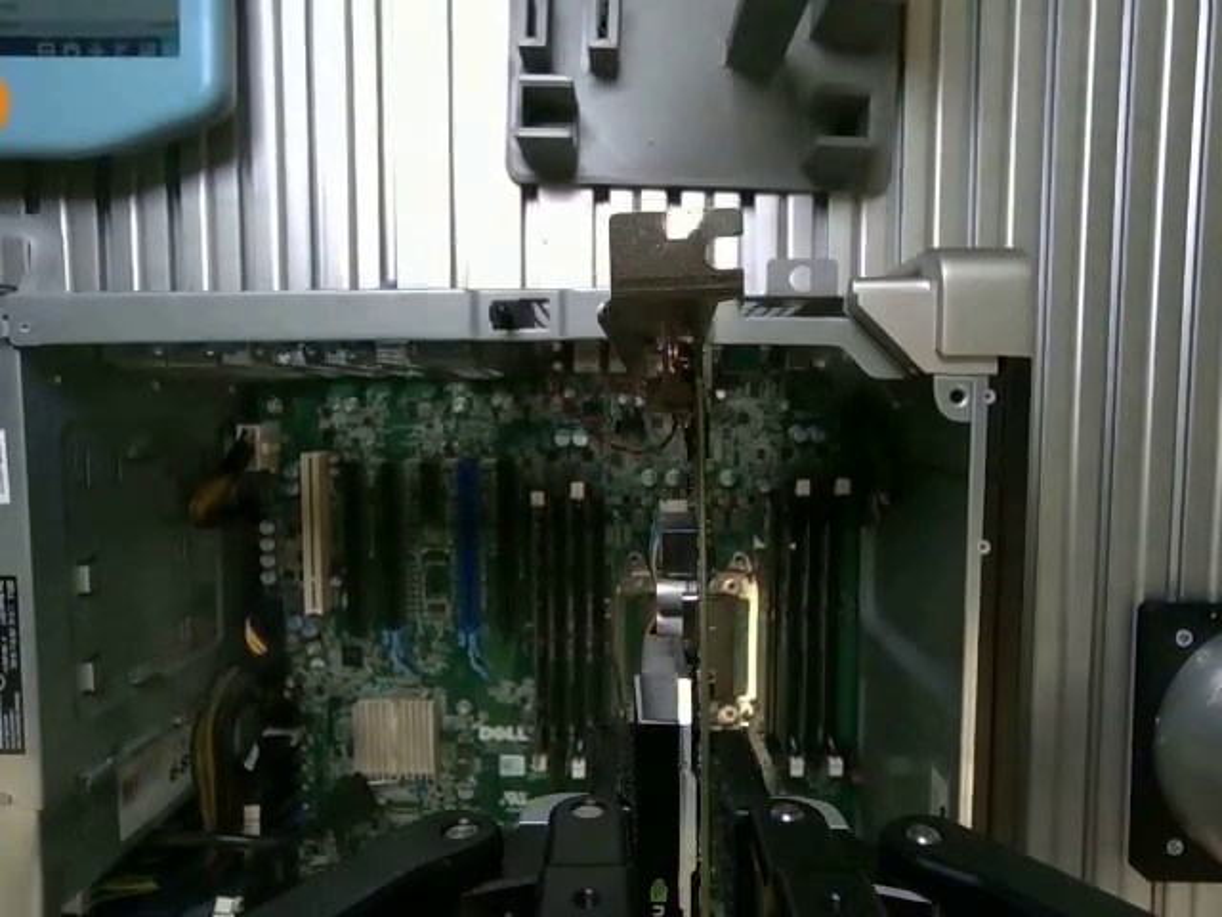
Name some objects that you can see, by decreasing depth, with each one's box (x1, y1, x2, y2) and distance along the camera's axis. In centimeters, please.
green motherboard: [258, 371, 886, 871], 40.4 cm
gray plastic holder: [508, 0, 903, 193], 40.0 cm
light blue handheld device: [0, 0, 237, 159], 37.1 cm

